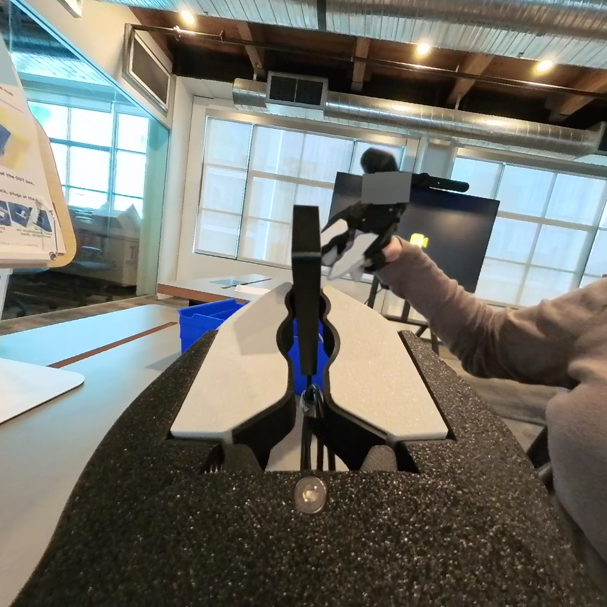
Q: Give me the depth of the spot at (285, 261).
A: 441.4 centimetres
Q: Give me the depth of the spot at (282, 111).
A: 338.1 centimetres
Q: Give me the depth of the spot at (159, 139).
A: 393.7 centimetres
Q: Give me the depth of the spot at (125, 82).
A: 308.3 centimetres
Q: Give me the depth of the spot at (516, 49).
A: 201.0 centimetres
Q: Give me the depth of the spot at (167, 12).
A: 297.1 centimetres
